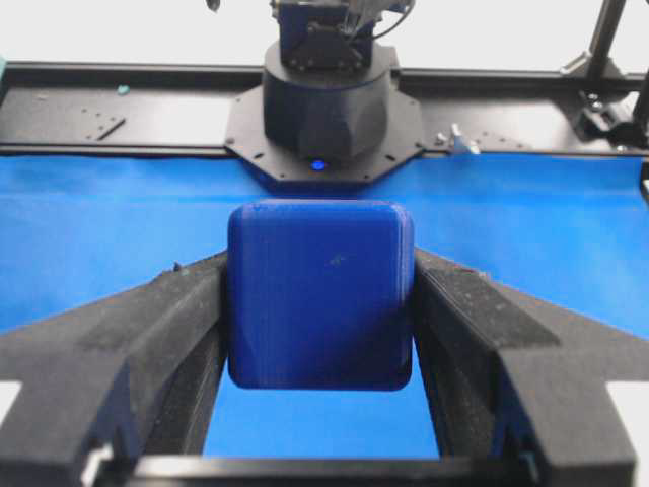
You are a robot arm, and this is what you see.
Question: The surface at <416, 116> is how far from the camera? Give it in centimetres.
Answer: 66.9 cm

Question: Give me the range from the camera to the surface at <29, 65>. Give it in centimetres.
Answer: 77.3 cm

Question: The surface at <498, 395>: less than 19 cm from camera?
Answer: Yes

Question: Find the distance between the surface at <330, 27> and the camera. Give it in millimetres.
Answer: 564 mm

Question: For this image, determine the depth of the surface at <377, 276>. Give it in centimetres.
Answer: 14.3 cm

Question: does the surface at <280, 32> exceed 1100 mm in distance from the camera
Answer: No

